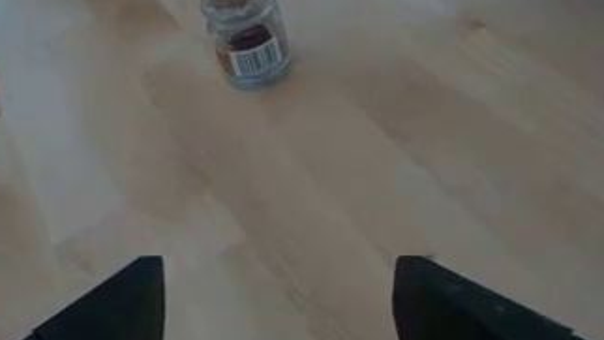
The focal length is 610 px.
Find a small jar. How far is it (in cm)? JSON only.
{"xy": [242, 14], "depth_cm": 31.7}
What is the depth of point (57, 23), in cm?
45.5
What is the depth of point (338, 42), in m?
0.36
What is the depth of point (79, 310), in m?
0.08
